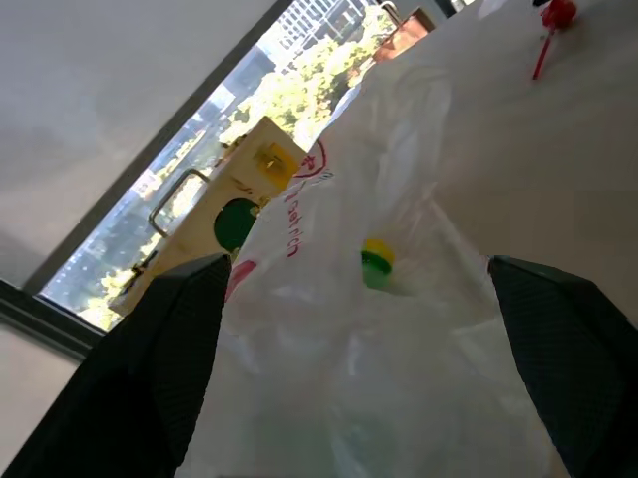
nearest pick (the point at (185, 276), the point at (287, 147)) = point at (185, 276)
the point at (187, 27) vs the point at (237, 181) closest = point at (237, 181)
foreground pick, the point at (206, 272) vs the point at (185, 36) = point at (206, 272)
the point at (208, 306) distance from lens (metres) = 0.086
the point at (208, 306) distance from the point at (185, 36) (metres) = 0.832
3D dist the point at (237, 181) to the point at (185, 276) (metres) = 0.362
